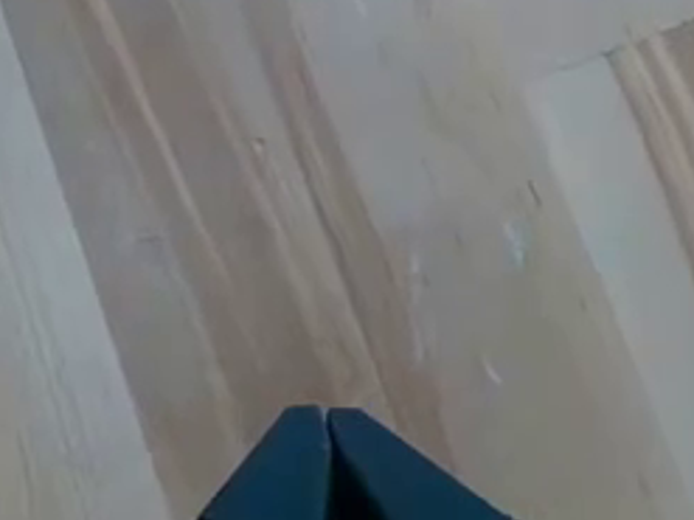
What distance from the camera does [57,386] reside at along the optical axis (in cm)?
16.6

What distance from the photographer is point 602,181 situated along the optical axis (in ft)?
0.57

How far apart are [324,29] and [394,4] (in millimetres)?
14

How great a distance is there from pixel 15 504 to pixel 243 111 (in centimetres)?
8.5

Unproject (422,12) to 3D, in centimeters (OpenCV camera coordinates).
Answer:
(1.4, -4.7, 17.8)

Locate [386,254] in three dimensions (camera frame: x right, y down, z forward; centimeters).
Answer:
(0.7, -0.1, 17.1)

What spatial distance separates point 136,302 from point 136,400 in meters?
0.02

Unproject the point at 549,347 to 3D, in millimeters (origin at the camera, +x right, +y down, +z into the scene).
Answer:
(36, 16, 169)

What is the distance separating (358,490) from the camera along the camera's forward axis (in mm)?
84

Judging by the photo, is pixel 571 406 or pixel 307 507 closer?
pixel 307 507

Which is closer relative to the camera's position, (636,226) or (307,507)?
(307,507)

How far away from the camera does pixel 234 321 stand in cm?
16.8

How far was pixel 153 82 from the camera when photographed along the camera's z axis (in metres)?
0.17

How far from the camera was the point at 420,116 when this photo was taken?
17.5 cm

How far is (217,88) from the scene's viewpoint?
0.575 feet

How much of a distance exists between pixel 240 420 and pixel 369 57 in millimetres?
73

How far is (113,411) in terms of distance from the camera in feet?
0.54

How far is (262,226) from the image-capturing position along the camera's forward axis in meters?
0.17

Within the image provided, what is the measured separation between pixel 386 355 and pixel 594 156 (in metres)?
0.05

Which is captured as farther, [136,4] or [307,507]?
[136,4]
